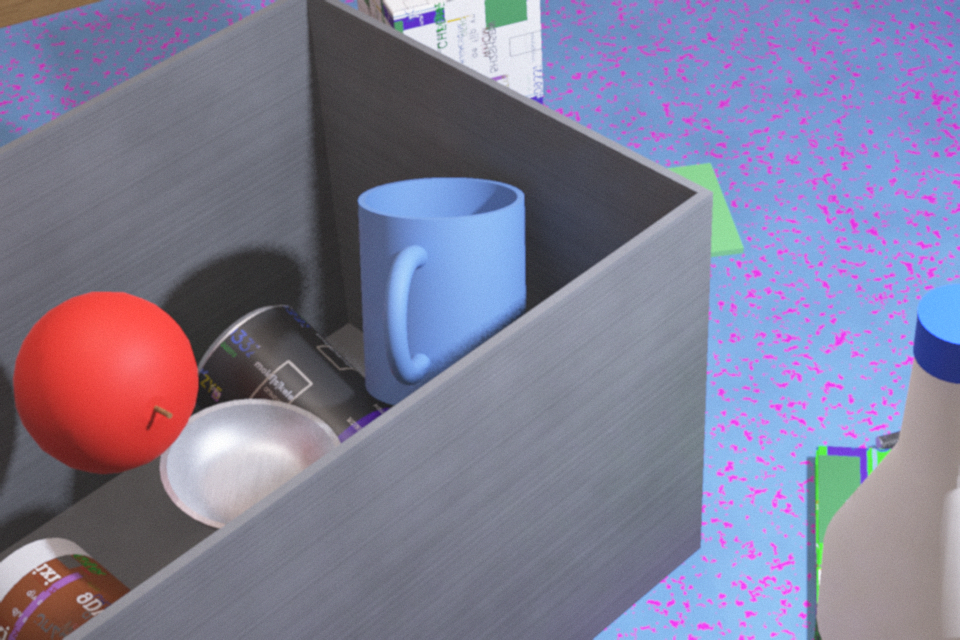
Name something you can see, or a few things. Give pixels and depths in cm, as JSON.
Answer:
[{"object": "bowl", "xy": [240, 457], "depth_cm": 87.0}]

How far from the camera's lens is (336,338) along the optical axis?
1081 millimetres

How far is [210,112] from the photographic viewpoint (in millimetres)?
939

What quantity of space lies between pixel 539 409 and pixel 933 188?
467 millimetres

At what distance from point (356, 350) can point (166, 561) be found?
0.579 feet

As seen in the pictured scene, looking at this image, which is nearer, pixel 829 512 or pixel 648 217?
pixel 648 217

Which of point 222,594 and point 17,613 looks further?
point 17,613

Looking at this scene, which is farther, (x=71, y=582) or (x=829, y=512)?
(x=829, y=512)

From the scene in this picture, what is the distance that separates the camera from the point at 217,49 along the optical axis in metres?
0.923

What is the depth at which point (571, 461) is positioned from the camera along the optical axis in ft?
2.699

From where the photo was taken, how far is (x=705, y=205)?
0.809m

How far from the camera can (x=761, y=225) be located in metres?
1.143

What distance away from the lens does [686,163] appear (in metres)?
1.194

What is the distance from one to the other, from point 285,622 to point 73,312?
177mm

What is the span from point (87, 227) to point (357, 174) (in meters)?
0.154

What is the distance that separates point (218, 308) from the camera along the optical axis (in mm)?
1006

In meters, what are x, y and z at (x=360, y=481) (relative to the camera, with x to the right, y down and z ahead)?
(-0.045, 0.060, 0.717)

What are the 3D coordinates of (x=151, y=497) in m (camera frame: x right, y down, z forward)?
(-0.170, 0.092, 0.994)
